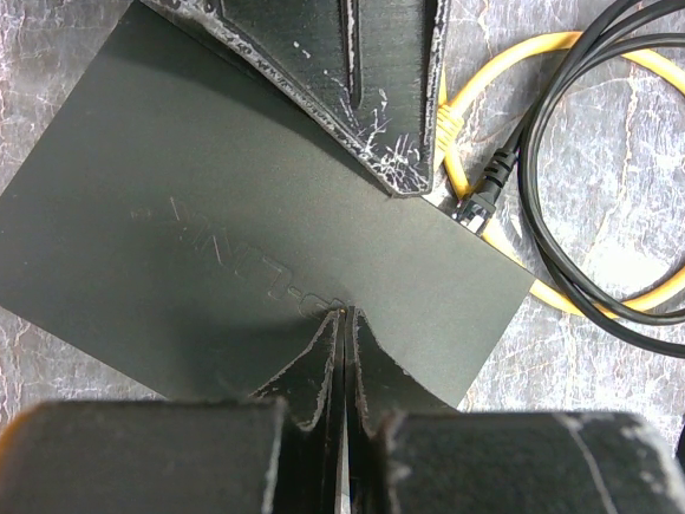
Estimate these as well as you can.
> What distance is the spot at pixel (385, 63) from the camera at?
Around 12.3 cm
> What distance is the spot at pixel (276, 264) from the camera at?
Around 14.8 cm
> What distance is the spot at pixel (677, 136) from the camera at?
Around 19.6 cm
